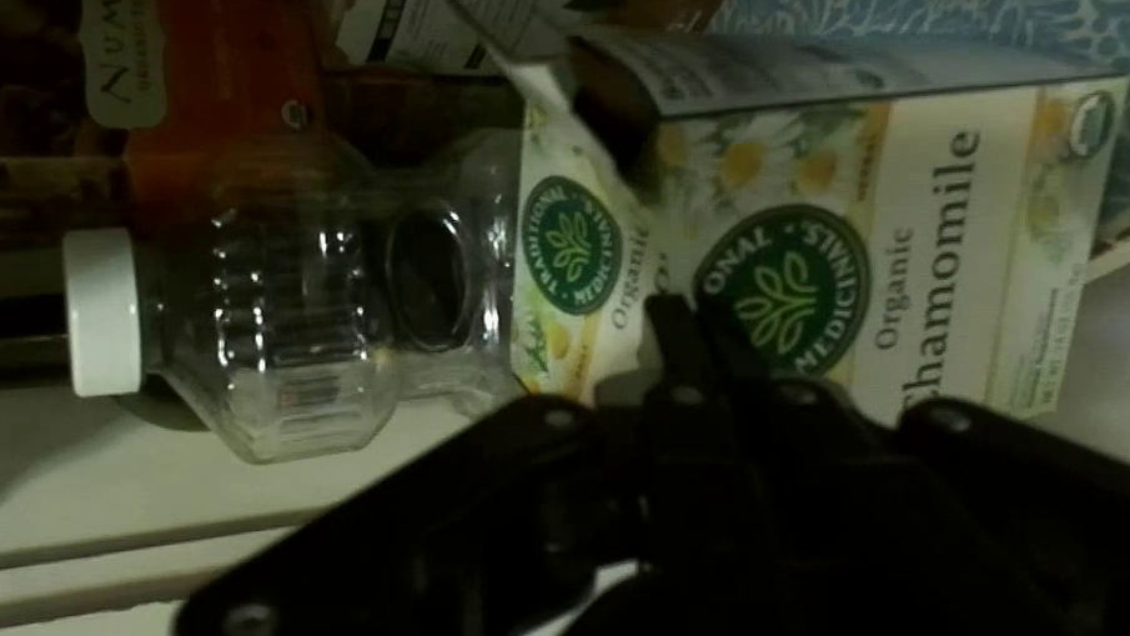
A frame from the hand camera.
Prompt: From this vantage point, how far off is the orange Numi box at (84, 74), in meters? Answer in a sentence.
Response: Along the camera's viewing axis, the orange Numi box at (84, 74) is 0.281 meters out.

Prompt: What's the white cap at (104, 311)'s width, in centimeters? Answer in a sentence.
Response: The real-world width of the white cap at (104, 311) is close to 1.5 centimeters.

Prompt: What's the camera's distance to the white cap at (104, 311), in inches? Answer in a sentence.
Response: From the lens, the white cap at (104, 311) is about 8.1 inches away.

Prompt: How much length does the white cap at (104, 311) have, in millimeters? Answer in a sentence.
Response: From one end to the other, the white cap at (104, 311) is roughly 39 millimeters.

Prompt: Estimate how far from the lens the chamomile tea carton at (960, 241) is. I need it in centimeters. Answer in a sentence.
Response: Looking through the camera, the chamomile tea carton at (960, 241) is about 18.4 centimeters away.

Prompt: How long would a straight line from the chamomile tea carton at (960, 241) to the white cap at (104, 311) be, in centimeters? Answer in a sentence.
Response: The chamomile tea carton at (960, 241) and the white cap at (104, 311) sit about 18.4 centimeters from each other.

